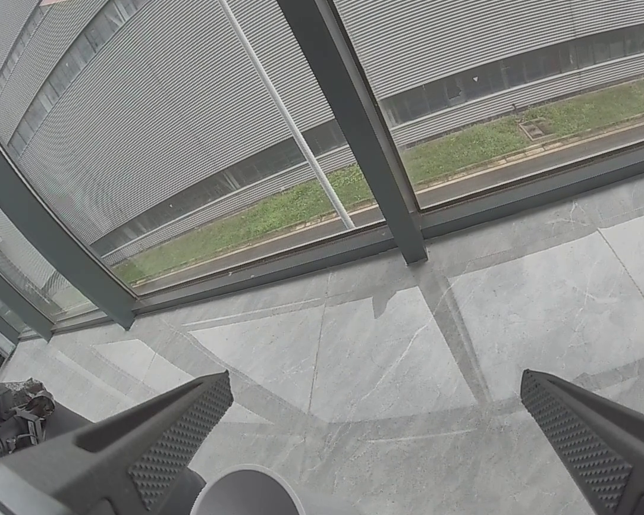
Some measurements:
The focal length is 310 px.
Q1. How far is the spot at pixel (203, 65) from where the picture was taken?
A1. 66.2 centimeters

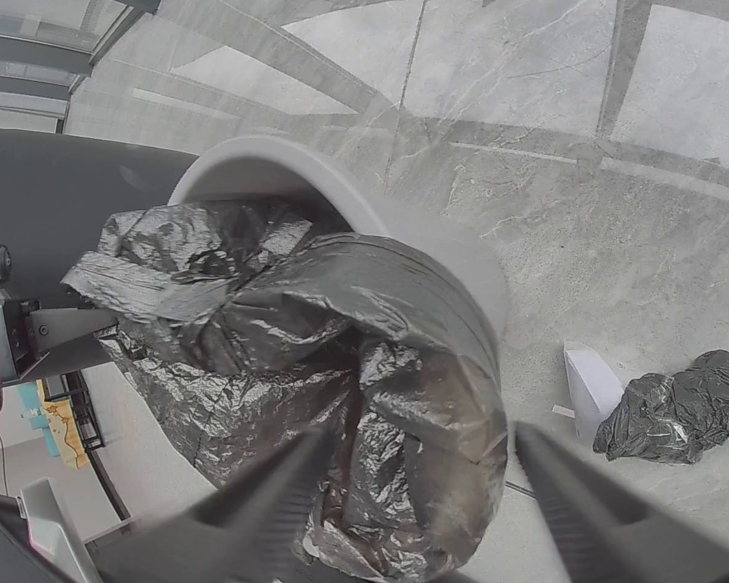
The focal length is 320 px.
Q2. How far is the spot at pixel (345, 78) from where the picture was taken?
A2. 37.0 centimeters

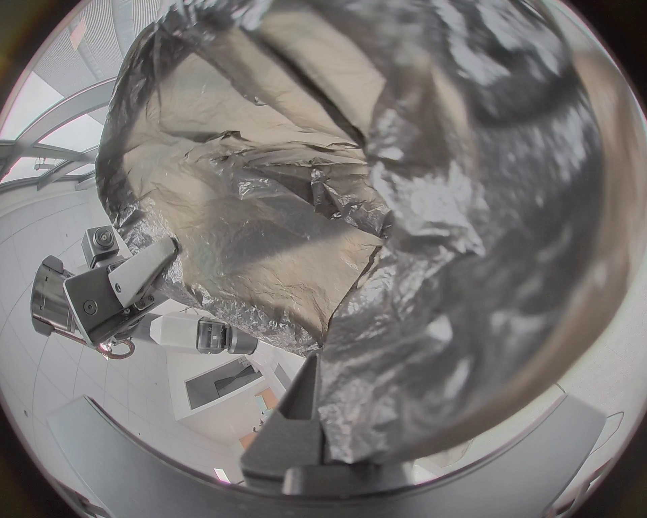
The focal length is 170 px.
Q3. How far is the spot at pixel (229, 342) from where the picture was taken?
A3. 34.8 centimeters

